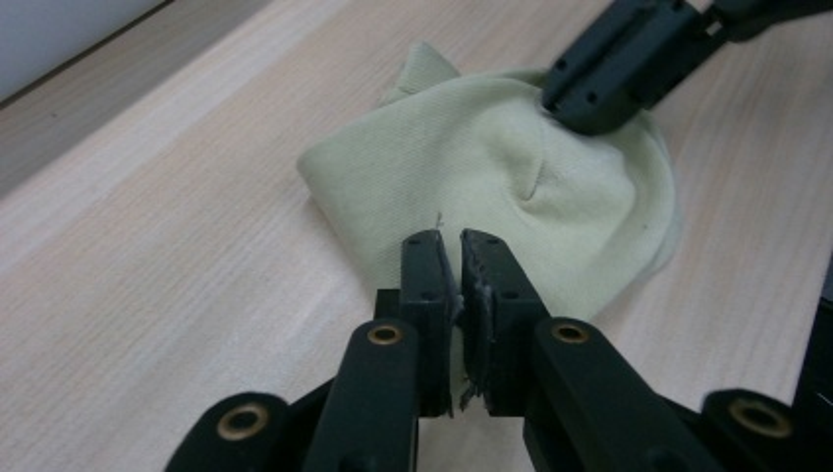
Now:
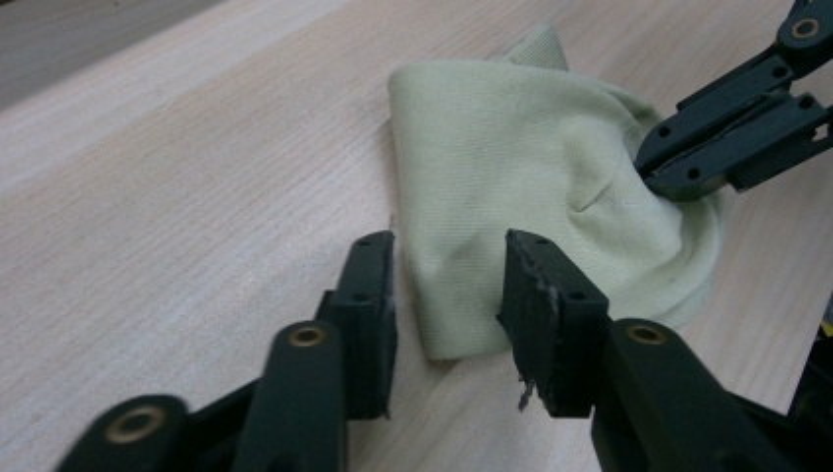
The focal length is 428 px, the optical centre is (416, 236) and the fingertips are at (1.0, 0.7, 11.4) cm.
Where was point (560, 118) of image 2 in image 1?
[471, 123]
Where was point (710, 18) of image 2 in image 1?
out of view
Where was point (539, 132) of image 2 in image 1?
[458, 146]
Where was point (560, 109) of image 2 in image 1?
[467, 114]
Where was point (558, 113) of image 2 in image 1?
[467, 118]
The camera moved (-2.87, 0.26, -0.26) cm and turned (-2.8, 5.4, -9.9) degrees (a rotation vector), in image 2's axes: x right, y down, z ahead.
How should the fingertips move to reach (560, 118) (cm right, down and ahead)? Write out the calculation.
In image 1: (471, 123)
Lens distortion: small
Without the rotation = (471, 123) rotated by (2.8, -5.4, 9.9) degrees = (451, 109)
Shift in x = 451 - 560 = -109 px
Pixels from centre = 451 - 416 = 35 px
Depth = (focal length * move right - pixels from centre * move ahead) / shift = (428 * (-2.87) - 35 * (-0.26)) / (-109) = (-1228.36 - (-9.1)) / (-109) = -1219.26 / (-109) = 11.2 cm
Right of the camera = (x - centre x) * depth / focal length = (560 - 416) * 11.2 / 428 = 3.8 cm
Down from the camera = (y - centre y) * depth / focal length = (118 - 236) * 11.2 / 428 = -3.1 cm
Offset = (right, down, depth) - fingertips = (3.8, -3.1, 11.2) - (1.0, 0.7, 11.4) = (2.8, -3.8, -0.2) cm
Between the fingers? no
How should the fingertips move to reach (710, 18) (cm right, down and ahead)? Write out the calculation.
In image 1: out of view, so can't triangulate
Estimated depth ≈ 19.5 cm
Right of the camera = (x - centre x) * depth / focal length = (710 - 416) * 19.5 / 428 = 13.4 cm
Down from the camera = (y - centre y) * depth / focal length = (18 - 236) * 19.5 / 428 = -9.9 cm
Offset = (right, down, depth) - fingertips = (13.4, -9.9, 19.5) - (1.0, 0.7, 11.4) = (12.4, -10.6, 8.1) cm
Between the fingers? no
